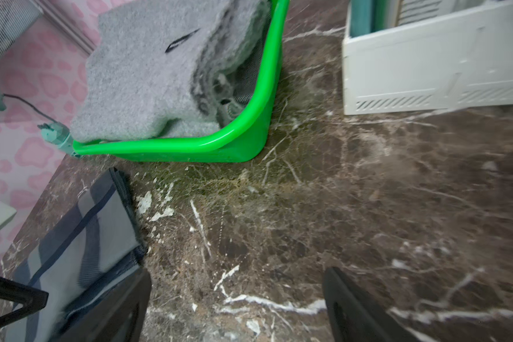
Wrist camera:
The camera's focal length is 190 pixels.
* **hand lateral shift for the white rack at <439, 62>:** Right by 6.5 in.
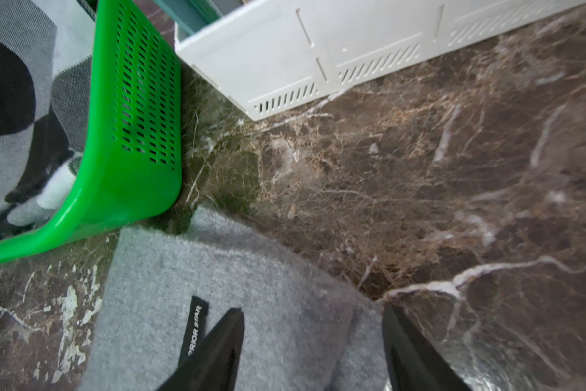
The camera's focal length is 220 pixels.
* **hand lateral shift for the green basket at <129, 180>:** Left by 5.9 in.
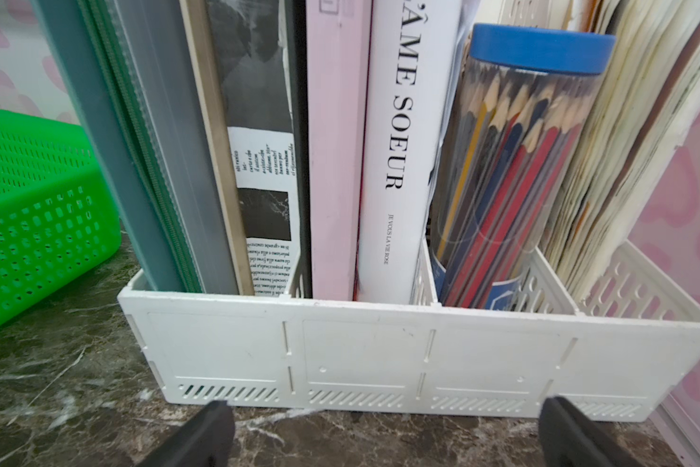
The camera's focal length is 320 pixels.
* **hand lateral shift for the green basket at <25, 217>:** Left by 9.9 in.
